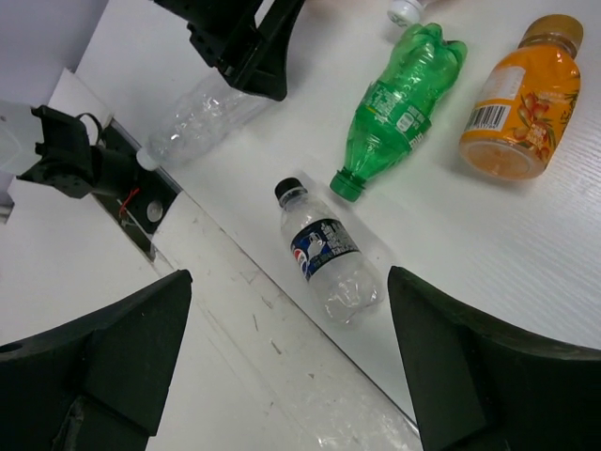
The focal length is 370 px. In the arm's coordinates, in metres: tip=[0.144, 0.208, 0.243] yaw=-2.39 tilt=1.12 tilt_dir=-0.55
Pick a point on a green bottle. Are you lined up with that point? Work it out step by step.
Green bottle: pixel (391, 122)
Going straight down, the gripper lands at: (415, 284)
Gap right in the image ≈ 0.003 m
Gap up in the image ≈ 0.130 m
Image right, in the arm's axes = (cos(yaw), sin(yaw)) = (cos(-2.39), sin(-2.39)) = (-0.731, -0.683)
Image up, in the arm's axes = (-sin(yaw), cos(yaw)) = (0.683, -0.731)
Move = gap right * image right + gap up * image up = 0.003 * (-0.731, -0.683) + 0.130 * (0.683, -0.731) = (0.087, -0.097) m
New position = tip + move = (0.144, 0.208) + (0.087, -0.097) = (0.231, 0.111) m
Distance to move = sqrt(0.087^2 + (-0.097)^2) = 0.130 m
Lined up (within 0.02 m)? 0.130 >= 0.02, so no
